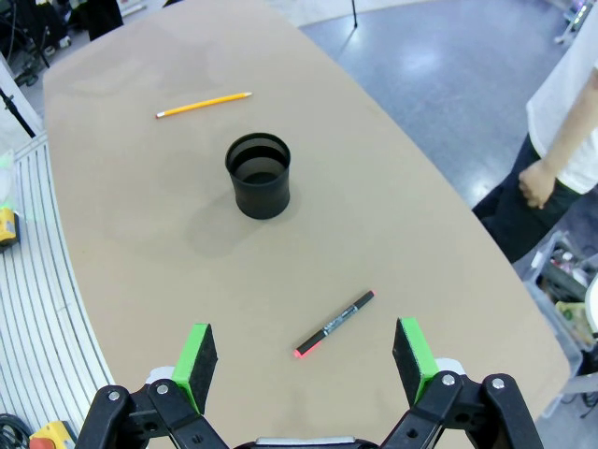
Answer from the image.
* **nearest pick (the point at (232, 381), the point at (400, 274)):** The point at (232, 381)
* **true distance the point at (404, 159) to the marker at pixel (335, 323):** 29.7cm
* **lens-to-point at (478, 103) distance:** 194.2cm
* **lens-to-marker at pixel (335, 323) distance:** 42.8cm
